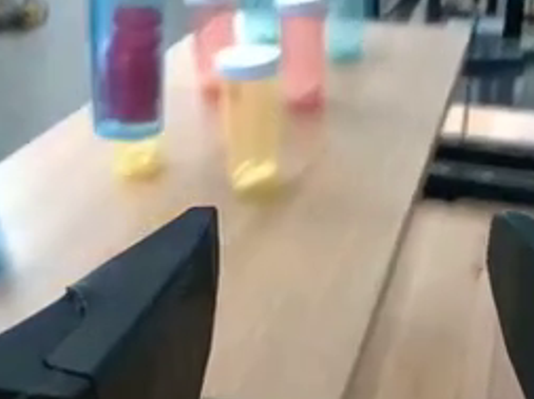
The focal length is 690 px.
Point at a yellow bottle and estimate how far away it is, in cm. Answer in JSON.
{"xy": [245, 64], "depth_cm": 26.9}
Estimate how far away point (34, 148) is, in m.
0.334
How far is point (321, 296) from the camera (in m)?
0.232
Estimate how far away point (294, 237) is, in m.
0.263
